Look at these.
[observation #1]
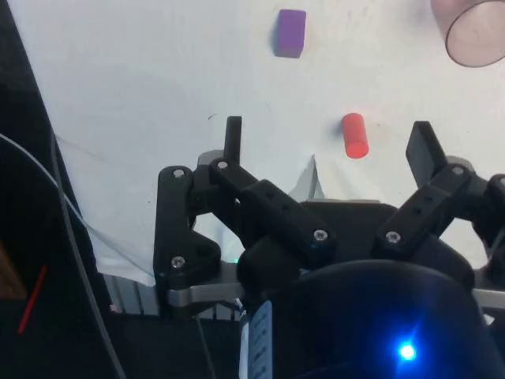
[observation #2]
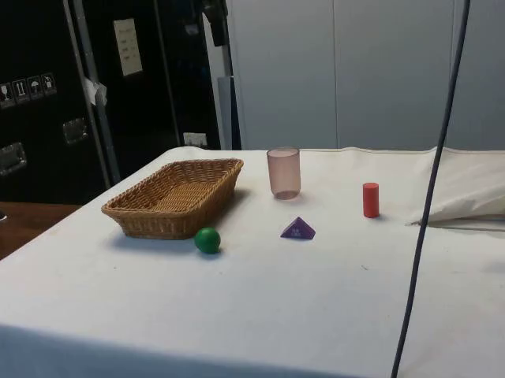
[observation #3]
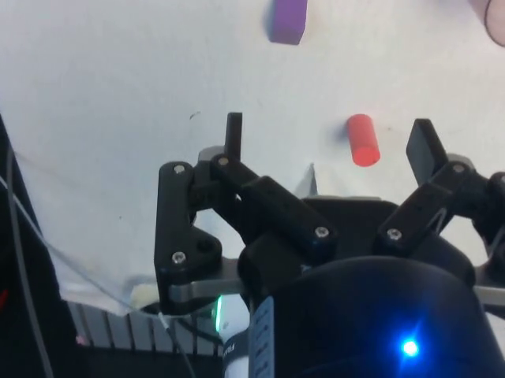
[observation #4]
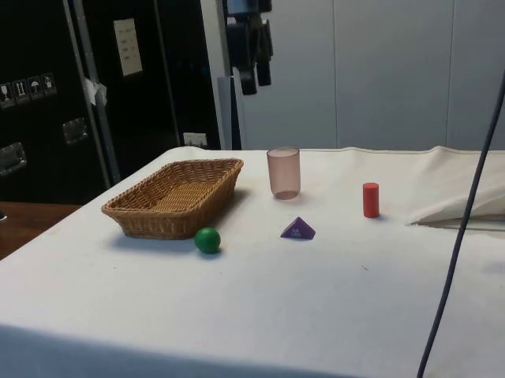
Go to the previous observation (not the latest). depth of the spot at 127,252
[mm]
724
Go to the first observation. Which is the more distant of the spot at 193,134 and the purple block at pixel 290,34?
spot at 193,134
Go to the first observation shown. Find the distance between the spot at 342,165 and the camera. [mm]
695
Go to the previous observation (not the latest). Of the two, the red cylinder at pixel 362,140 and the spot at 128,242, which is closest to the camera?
red cylinder at pixel 362,140
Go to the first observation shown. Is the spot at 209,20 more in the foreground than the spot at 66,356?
yes
